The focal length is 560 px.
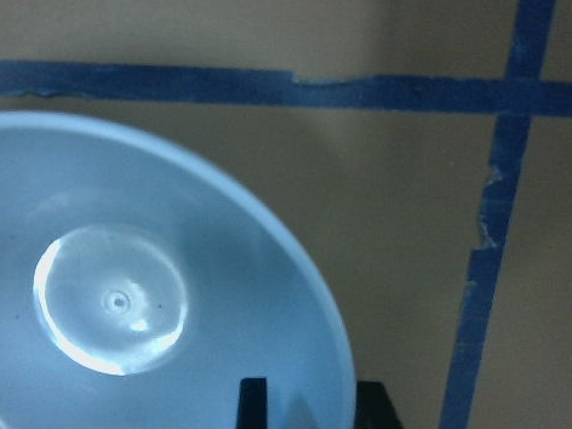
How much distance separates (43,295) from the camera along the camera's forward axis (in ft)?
0.569

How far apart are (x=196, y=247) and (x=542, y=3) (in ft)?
0.386

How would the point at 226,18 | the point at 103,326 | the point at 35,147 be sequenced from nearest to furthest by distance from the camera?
1. the point at 35,147
2. the point at 226,18
3. the point at 103,326

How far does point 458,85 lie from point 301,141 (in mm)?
48

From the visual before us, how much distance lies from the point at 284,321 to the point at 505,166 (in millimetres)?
83

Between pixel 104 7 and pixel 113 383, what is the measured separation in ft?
0.394

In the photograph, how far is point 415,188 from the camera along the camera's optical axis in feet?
0.579

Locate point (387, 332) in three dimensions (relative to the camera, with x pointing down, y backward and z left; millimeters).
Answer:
(40, -192, -34)

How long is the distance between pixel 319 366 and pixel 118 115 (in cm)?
9.3

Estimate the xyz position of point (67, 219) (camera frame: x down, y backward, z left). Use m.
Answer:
(0.002, -0.157, 0.062)

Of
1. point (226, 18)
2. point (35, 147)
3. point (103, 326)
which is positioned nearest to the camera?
point (35, 147)

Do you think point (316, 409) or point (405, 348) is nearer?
point (316, 409)

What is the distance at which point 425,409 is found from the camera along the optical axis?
0.203 m

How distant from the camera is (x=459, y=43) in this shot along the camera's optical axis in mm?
163

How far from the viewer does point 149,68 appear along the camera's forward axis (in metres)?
0.162

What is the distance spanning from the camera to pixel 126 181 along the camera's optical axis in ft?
0.486

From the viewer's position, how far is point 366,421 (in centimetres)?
14.0

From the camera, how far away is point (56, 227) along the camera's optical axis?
15.8cm

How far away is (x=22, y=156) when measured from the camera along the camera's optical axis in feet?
0.445

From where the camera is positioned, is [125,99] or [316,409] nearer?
[316,409]

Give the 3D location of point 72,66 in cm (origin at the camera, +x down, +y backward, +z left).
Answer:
(-4.3, -16.1, 6.2)

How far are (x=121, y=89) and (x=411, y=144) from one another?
0.287 ft
